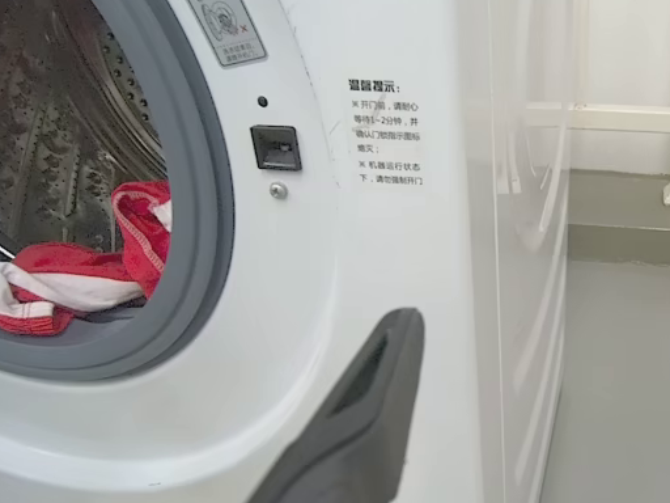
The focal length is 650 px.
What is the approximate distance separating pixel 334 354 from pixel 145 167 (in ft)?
1.974

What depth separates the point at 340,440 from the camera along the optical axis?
83 mm

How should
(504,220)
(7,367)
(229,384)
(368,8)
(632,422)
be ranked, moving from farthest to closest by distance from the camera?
(632,422)
(7,367)
(229,384)
(504,220)
(368,8)

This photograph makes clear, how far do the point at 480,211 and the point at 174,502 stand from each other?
31.7 cm

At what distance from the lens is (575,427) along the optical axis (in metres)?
0.780

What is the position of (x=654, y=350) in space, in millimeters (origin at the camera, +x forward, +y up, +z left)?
(888, -152, -479)

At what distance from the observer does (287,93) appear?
0.326 meters

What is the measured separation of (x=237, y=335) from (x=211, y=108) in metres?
0.140

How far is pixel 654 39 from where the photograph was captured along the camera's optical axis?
1.158 meters

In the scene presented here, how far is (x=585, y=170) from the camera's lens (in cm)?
134.3

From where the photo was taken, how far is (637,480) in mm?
685

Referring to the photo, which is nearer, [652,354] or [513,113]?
[513,113]

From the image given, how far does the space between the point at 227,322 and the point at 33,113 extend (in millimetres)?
508

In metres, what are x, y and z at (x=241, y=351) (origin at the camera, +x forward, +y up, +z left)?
(0.423, -0.062, 0.055)

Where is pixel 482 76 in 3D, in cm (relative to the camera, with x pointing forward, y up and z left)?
(29.9, 8.3, -6.8)

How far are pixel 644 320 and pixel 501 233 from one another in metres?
0.738

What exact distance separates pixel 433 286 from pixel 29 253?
0.366 metres

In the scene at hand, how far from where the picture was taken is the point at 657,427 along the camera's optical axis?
0.749 metres

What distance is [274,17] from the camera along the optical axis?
1.017 feet

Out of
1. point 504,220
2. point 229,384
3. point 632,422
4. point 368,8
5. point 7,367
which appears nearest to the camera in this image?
point 368,8

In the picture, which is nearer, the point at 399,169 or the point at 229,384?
the point at 399,169

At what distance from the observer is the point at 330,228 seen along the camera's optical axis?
349 mm

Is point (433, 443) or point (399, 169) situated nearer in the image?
point (399, 169)
